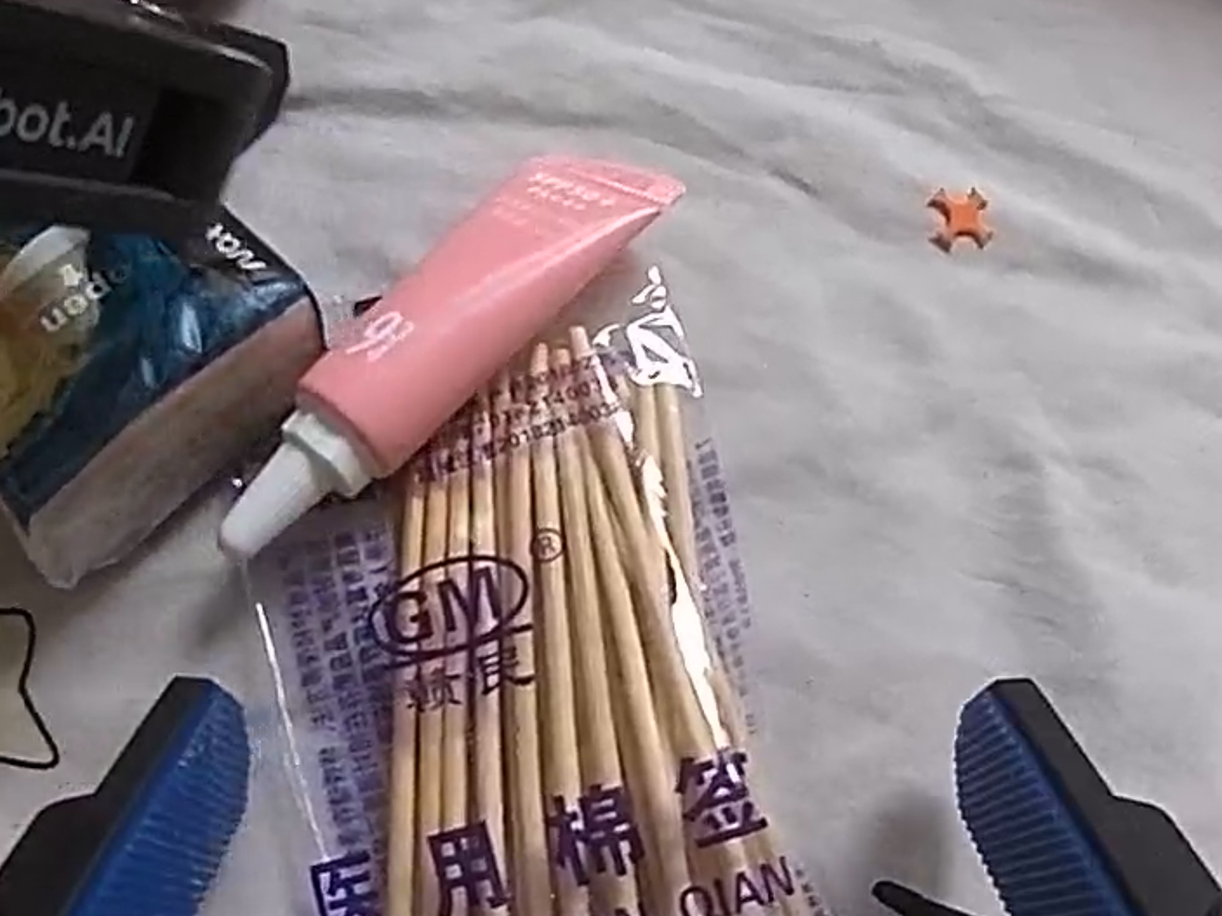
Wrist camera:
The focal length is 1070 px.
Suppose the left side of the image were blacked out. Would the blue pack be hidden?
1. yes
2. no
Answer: 1
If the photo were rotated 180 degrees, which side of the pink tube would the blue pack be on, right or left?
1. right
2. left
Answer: 1
